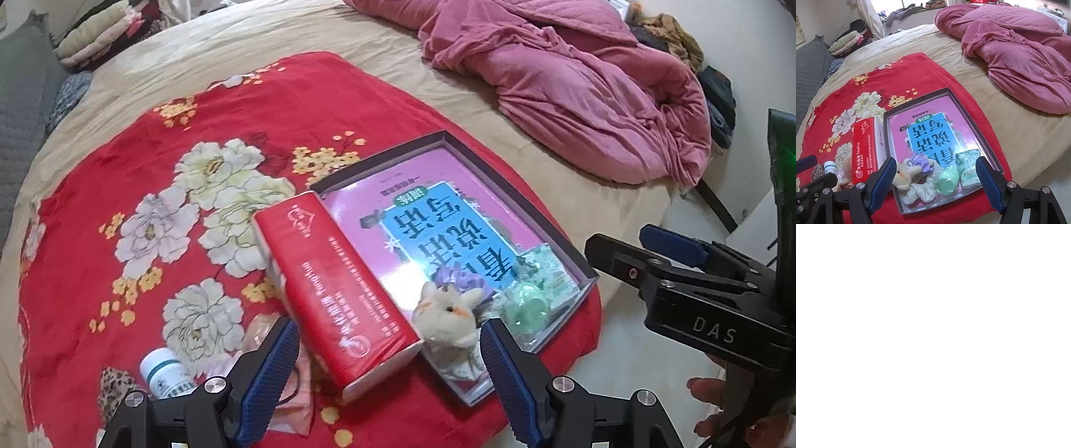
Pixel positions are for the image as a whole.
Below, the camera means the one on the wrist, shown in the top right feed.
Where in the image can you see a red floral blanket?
(870, 77)

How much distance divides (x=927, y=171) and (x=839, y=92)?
0.718 meters

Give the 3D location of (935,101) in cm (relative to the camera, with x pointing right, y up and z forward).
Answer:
(0.5, 3.2, 41.6)

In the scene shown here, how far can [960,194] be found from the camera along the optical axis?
21.6 cm

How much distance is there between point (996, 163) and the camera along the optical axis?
236 mm

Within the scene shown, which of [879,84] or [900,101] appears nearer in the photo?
[900,101]

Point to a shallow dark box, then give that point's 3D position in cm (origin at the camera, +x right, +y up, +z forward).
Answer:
(959,104), at (7.4, 2.1, 36.5)

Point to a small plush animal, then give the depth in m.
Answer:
(904,176), 0.220 m

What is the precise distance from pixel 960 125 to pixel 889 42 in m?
1.286

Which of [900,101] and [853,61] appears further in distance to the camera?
[853,61]

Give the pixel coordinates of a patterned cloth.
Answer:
(921, 194)

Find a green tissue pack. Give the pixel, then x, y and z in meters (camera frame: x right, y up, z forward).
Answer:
(969, 170), at (0.070, -0.113, 0.228)

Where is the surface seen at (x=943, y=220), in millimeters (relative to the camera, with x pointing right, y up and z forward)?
(20, -224, 202)

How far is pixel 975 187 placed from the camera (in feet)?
0.711

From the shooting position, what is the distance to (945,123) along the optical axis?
0.355 metres

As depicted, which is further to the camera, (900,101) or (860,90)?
(860,90)

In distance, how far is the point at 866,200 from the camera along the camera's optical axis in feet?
0.201

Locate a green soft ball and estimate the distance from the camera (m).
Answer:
(946, 182), 0.211 m

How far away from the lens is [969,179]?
217 millimetres

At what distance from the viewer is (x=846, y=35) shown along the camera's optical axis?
4.505ft

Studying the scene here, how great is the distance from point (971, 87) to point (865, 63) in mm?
868

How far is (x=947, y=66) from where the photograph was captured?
1.923 feet

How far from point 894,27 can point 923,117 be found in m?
2.793
